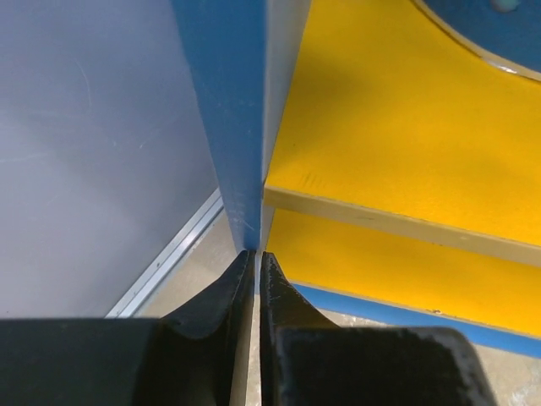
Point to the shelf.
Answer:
(237, 127)

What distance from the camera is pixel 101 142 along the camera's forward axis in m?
0.20

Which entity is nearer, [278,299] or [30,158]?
[278,299]

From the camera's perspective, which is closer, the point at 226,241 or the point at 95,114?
the point at 95,114

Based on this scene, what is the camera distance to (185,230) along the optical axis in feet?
1.17

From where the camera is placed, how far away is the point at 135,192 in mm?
265

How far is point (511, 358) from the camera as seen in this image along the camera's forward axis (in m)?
0.32

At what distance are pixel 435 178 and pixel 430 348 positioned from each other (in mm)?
95

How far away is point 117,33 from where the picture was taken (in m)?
0.17

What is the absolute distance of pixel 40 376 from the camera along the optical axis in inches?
1.16

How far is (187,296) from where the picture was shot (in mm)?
330

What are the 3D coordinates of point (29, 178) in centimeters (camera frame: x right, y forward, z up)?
(-13.2, 17.4, 1.5)

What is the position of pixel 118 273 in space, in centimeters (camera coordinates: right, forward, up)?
(-14.8, 30.9, -6.4)

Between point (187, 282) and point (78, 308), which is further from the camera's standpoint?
point (187, 282)

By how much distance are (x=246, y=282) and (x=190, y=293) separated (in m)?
0.24

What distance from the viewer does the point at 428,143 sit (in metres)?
0.12

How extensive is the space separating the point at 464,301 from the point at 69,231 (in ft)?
0.87

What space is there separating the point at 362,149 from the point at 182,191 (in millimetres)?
245
